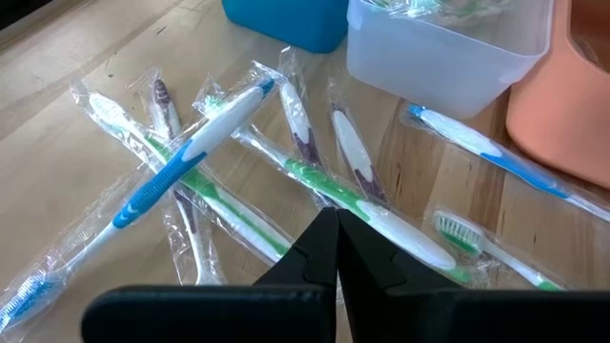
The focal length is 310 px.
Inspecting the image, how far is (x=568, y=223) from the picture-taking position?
19.6cm

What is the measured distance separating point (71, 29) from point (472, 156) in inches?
13.26

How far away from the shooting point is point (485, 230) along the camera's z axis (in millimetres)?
189

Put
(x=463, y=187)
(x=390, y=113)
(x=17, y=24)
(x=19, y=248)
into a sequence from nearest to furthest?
1. (x=19, y=248)
2. (x=463, y=187)
3. (x=390, y=113)
4. (x=17, y=24)

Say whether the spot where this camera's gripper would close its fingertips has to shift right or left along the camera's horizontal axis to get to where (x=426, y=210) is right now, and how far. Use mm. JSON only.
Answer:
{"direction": "right", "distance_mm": 65}

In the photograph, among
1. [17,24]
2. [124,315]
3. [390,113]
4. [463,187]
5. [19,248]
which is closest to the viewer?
[124,315]

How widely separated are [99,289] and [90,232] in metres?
0.034

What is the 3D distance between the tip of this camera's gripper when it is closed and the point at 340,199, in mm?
67

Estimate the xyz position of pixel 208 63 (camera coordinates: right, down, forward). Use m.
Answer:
(-0.080, -0.089, 0.247)

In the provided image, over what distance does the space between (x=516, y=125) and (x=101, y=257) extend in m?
0.274

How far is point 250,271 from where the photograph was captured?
0.164 m

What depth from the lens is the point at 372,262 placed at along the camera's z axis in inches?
2.67

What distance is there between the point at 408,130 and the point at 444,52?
0.056 metres

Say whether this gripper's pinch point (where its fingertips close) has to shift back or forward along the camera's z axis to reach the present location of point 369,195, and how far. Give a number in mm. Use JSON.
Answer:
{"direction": "forward", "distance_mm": 75}

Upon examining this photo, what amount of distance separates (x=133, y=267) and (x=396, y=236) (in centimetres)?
14.2

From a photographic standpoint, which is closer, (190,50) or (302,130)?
(302,130)

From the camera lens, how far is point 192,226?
0.159 meters

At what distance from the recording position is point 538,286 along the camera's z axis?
170mm

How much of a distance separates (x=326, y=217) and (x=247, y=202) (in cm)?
9.9

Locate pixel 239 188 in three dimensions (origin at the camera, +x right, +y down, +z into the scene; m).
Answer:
(-0.042, 0.009, 0.190)

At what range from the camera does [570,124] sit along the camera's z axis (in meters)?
0.181

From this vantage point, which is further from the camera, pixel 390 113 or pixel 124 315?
pixel 390 113

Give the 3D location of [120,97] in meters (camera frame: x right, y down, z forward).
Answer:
(-0.135, -0.056, 0.222)

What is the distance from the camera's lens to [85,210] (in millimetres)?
177

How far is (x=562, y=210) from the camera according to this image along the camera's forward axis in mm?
201

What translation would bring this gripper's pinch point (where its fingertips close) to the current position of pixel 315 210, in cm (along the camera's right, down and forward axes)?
(-0.5, 0.3, 7.7)

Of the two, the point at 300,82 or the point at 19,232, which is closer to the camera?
the point at 19,232
